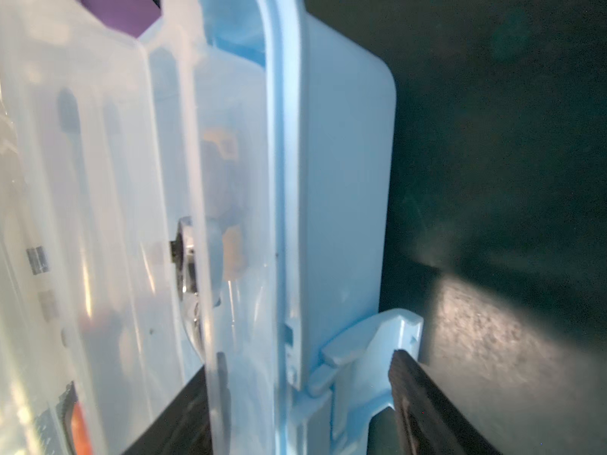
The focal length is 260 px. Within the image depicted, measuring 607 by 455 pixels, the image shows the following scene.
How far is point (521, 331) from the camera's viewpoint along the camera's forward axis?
4.19 inches

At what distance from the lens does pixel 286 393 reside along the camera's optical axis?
7.8cm

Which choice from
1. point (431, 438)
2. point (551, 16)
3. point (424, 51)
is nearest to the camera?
point (431, 438)

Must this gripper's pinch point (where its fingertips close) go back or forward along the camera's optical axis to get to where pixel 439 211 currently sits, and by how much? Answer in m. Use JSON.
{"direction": "forward", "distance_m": 0.022}

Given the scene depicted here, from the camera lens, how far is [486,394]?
119mm

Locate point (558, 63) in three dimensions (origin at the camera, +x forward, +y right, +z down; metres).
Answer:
(0.086, 0.085, -0.051)

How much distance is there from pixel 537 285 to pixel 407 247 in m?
0.049

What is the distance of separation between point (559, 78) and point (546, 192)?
0.036 m

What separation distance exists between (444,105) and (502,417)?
0.131 metres

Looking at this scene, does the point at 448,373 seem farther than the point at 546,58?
Yes

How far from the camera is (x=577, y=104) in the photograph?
8.5cm

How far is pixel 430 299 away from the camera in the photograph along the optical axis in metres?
0.127

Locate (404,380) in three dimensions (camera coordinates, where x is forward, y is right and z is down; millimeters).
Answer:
(80, 31, 44)

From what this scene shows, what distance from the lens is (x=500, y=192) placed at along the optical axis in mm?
103

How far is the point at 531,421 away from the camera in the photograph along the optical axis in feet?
0.363

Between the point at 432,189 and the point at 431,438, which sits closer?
the point at 431,438

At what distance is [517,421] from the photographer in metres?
0.114

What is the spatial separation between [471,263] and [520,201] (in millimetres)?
29

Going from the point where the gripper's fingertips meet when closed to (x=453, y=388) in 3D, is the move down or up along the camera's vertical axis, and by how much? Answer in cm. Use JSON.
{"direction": "down", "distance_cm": 2.4}

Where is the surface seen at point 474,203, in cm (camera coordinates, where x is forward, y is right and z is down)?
(10.9, 7.2, -0.9)

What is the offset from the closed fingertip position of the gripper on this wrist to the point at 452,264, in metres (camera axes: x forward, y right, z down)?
(0.023, 0.069, -0.034)

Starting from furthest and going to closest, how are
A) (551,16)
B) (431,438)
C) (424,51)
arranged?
1. (424,51)
2. (551,16)
3. (431,438)

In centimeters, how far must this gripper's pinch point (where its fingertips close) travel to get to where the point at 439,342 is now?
7.6

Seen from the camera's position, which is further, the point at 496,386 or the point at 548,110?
the point at 496,386

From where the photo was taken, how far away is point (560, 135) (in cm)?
8.9

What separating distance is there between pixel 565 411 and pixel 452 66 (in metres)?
0.136

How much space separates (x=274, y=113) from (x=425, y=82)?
83 millimetres
